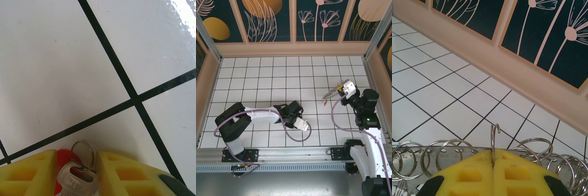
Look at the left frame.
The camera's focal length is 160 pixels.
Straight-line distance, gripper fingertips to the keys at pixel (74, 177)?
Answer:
0.5 inches
